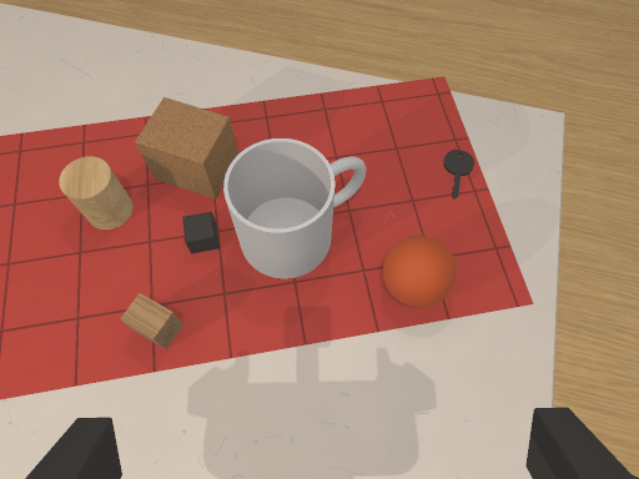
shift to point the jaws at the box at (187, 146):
Left by 10.6 cm, up by 2.0 cm.
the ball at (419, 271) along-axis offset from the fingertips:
24.7 cm.
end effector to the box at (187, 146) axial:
31.9 cm.
